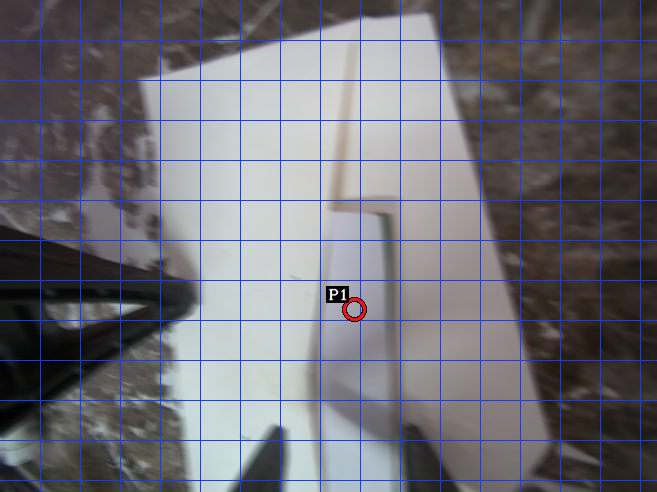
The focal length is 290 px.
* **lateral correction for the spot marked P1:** right: 6 mm
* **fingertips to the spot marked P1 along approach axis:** 21 mm
